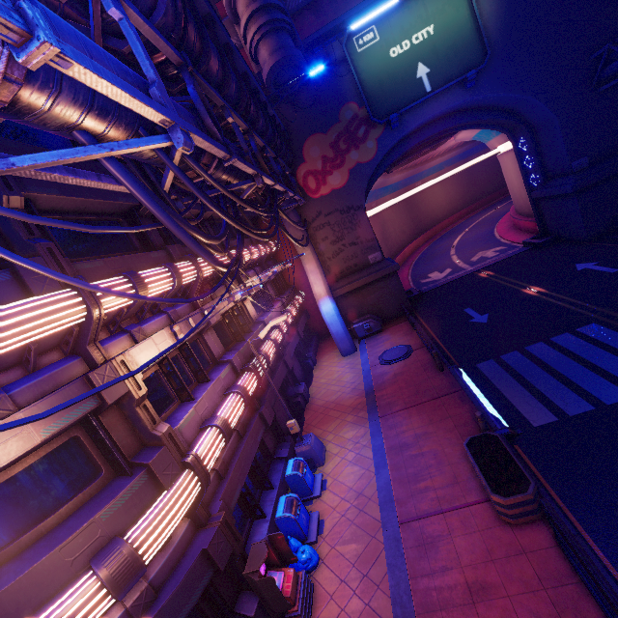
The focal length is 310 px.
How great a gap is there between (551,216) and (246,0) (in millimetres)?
25130

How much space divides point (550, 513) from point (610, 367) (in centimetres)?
742

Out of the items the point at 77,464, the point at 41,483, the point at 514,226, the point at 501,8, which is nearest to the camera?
the point at 41,483

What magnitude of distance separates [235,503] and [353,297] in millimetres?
17234

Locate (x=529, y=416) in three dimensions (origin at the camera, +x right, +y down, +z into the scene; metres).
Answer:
(7.34, 3.58, 10.28)

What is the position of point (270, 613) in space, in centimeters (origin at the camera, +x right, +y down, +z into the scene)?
(-92, 734, 744)

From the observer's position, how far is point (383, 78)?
19.7 m

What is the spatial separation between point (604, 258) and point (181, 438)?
23.7 m

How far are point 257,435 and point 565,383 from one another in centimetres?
1115

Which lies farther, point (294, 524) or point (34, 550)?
point (294, 524)

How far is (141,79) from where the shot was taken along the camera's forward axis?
5.12 m

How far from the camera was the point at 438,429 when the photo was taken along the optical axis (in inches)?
446

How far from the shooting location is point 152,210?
5.34 metres

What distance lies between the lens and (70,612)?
4930 millimetres

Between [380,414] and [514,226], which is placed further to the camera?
[514,226]

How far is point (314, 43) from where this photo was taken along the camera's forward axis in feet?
74.1

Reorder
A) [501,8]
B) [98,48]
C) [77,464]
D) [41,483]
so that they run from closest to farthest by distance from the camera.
[98,48] < [41,483] < [77,464] < [501,8]

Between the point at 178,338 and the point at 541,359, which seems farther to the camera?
the point at 541,359

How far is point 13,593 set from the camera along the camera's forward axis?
4.94 m

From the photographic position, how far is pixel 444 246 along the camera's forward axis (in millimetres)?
40750

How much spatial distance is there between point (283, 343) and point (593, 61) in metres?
25.6

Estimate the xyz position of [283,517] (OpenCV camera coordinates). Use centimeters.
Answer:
(-77, 625, 928)

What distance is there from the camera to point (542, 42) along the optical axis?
18.9 metres
